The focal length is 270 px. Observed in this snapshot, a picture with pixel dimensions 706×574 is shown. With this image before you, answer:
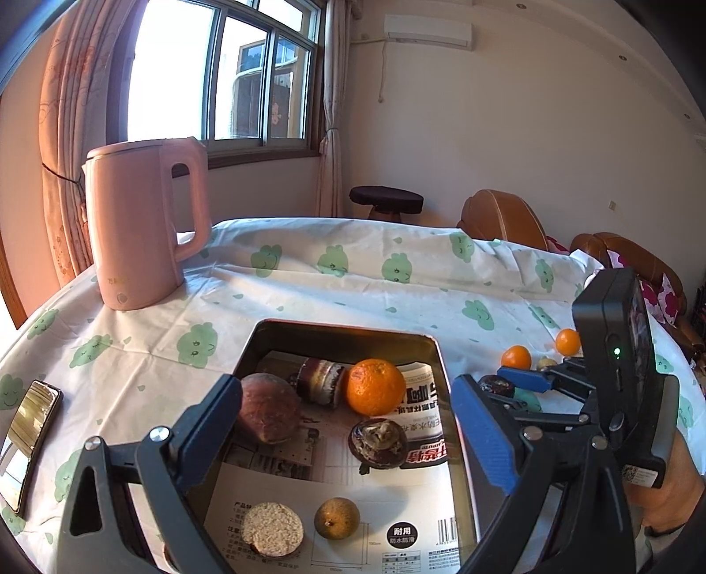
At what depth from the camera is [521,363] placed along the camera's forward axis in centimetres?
22.2

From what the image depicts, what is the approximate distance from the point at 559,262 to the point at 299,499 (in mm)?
561

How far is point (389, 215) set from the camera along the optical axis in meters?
2.02

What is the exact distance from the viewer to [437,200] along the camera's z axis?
7.425 feet

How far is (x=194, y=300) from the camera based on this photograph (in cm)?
30.6

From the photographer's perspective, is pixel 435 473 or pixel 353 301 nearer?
pixel 435 473

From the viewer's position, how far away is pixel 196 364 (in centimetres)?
21.9

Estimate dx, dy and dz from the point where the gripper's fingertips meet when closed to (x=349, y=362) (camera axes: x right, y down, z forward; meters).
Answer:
(0.004, 0.020, 0.110)

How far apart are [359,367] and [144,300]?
292mm

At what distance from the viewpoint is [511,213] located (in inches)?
45.82

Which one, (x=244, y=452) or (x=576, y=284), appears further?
(x=576, y=284)

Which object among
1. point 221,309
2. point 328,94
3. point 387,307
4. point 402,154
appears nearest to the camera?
point 221,309

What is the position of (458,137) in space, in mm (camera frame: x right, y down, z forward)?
(997, -1456, 1910)

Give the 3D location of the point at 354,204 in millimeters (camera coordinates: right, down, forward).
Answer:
(79, -894, 2360)

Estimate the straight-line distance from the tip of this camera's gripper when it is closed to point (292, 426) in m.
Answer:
0.06

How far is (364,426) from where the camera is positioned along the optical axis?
0.544 feet

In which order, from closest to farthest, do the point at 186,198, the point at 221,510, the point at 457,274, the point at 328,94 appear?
the point at 221,510 < the point at 457,274 < the point at 186,198 < the point at 328,94

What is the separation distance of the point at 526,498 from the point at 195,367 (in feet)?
0.83

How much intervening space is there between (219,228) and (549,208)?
2694 millimetres

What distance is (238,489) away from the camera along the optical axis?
0.436 feet

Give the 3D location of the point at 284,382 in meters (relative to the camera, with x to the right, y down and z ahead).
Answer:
(-0.040, 0.053, 0.168)

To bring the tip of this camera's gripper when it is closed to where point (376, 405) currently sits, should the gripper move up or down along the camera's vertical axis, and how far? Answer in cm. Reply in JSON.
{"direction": "down", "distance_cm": 3.8}

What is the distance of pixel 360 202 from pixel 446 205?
876 millimetres

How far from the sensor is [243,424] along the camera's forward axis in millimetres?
144

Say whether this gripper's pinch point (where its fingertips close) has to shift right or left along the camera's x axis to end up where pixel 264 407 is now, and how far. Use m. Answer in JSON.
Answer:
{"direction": "left", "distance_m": 0.048}

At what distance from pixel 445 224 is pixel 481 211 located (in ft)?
2.93

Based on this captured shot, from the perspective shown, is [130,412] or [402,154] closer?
[130,412]
